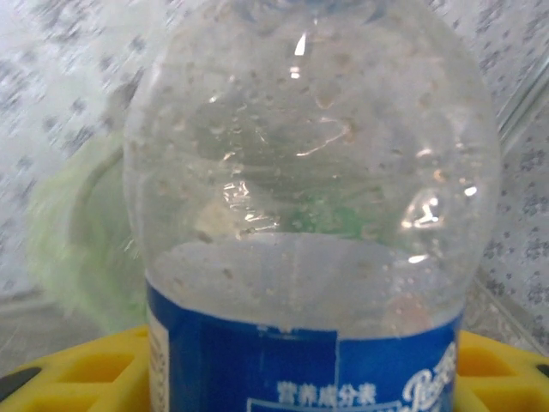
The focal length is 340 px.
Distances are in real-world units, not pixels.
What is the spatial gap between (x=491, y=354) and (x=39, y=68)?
1.248 feet

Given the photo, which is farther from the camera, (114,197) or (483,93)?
(483,93)

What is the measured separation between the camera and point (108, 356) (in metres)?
0.070

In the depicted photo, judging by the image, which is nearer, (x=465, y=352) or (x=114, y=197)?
(x=465, y=352)

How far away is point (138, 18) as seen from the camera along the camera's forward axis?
0.305m

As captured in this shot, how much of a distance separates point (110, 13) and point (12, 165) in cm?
18.8

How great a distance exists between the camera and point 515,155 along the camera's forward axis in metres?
0.657

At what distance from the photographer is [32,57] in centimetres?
29.2

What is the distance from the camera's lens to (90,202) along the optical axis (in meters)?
0.247

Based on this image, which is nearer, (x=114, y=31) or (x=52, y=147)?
(x=114, y=31)

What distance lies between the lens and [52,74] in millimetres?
307

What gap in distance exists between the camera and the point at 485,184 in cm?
67.6

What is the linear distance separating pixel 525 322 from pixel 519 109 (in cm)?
42.3

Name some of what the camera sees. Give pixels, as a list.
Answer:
- clear bottle (309, 172)

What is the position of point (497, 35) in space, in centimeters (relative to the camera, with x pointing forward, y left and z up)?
(50.0, -33.0, 25.7)

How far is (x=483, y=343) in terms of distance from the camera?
69mm

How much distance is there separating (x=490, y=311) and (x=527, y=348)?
7.7 centimetres

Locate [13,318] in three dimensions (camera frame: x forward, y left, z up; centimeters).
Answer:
(43.2, 34.4, -14.4)
